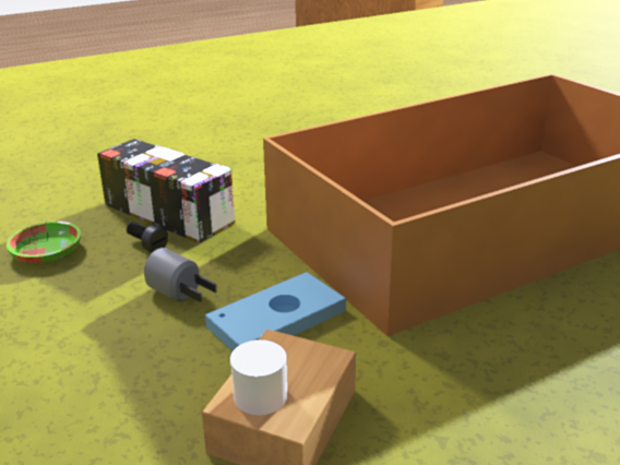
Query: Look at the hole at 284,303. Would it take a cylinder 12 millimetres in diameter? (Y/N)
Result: Y
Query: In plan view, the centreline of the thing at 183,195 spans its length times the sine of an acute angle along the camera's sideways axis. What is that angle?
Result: 53 degrees
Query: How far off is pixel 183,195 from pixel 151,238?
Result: 38 millimetres
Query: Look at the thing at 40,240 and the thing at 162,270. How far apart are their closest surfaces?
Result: 73 millimetres
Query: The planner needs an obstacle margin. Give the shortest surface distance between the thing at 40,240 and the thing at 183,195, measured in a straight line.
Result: 47 millimetres
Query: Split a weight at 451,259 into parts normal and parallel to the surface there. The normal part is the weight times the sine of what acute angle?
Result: 0 degrees
